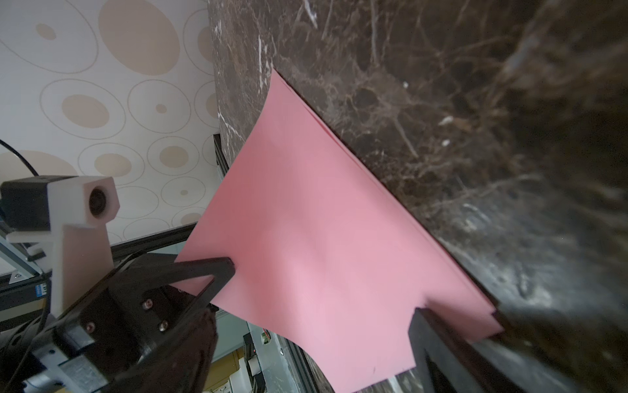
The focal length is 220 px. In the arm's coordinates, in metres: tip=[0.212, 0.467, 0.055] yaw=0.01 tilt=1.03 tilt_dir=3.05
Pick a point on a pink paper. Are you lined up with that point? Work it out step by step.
Pink paper: at (339, 262)
Going straight down, the gripper lands at: (380, 285)
Gap right in the picture ≈ -0.032 m
Gap up in the picture ≈ -0.008 m, ignoring height (the point only appears above the landing spot because of the viewpoint)
Picture right, in the arm's axes = (cos(yaw), sin(yaw)) = (cos(0.01), sin(0.01)) = (1.000, 0.010)
Picture up, in the arm's axes = (-sin(yaw), cos(yaw)) = (-0.010, 1.000)
Move = gap right * picture right + gap up * picture up = -0.032 * (1.000, 0.010) + (-0.008) * (-0.010, 1.000) = (-0.032, -0.008) m
Target = tip + move = (0.212, 0.467) + (-0.032, -0.008) = (0.180, 0.459) m
Length of the move = sqrt((-0.032)^2 + (-0.008)^2) = 0.033 m
Lined up (within 0.02 m)? 0.033 >= 0.02, so no
